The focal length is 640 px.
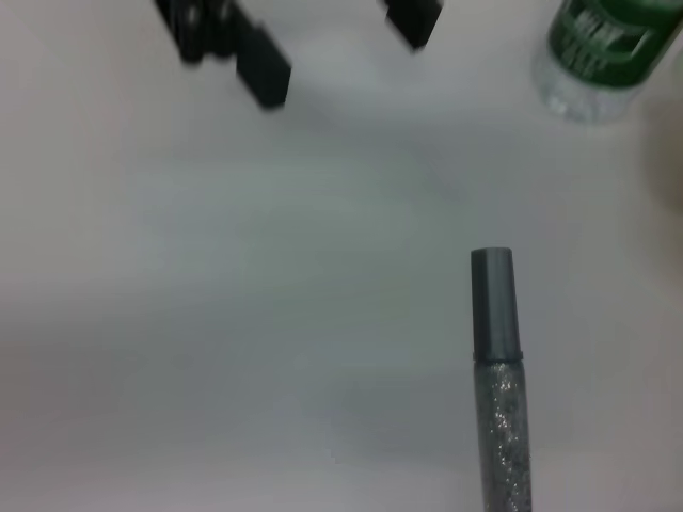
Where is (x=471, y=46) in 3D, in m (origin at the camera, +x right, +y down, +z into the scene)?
(0.072, -0.125, 0.385)

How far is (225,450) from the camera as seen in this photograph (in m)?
0.264

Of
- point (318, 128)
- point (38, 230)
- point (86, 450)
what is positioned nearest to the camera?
point (86, 450)

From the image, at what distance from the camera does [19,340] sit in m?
0.277

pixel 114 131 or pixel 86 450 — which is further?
pixel 114 131

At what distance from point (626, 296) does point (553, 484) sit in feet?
0.334

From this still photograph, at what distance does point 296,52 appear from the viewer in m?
0.369

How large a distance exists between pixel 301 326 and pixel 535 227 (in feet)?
0.430

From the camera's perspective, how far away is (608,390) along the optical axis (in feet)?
0.960

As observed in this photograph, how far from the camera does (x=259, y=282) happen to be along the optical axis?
0.301 metres

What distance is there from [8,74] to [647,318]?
346 millimetres

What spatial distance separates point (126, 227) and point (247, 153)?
0.071 meters

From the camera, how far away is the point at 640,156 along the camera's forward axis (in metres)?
0.359

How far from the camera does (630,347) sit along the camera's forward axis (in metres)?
0.304

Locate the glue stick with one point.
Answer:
(496, 395)

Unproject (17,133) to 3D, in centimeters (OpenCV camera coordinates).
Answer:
(-16.5, -6.2, 32.5)

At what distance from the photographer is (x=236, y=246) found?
30.8 cm

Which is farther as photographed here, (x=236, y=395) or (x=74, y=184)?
(x=74, y=184)
